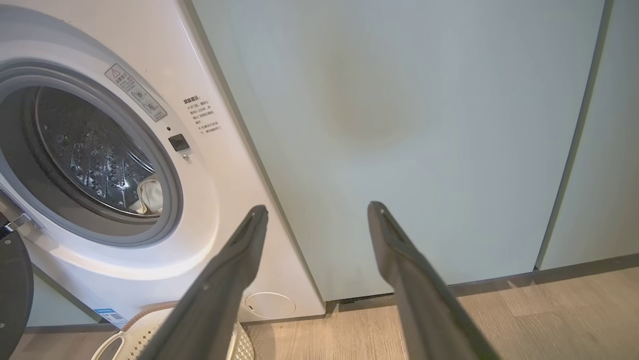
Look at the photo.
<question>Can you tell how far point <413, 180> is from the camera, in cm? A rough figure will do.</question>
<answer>35 centimetres</answer>
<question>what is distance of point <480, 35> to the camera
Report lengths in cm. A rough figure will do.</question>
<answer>25 centimetres</answer>
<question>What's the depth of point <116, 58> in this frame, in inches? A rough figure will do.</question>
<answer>11 inches</answer>
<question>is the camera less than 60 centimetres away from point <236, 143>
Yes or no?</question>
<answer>yes</answer>
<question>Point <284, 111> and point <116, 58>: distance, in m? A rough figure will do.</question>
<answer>0.21 metres</answer>
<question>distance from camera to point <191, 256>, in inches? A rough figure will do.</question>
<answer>19 inches</answer>
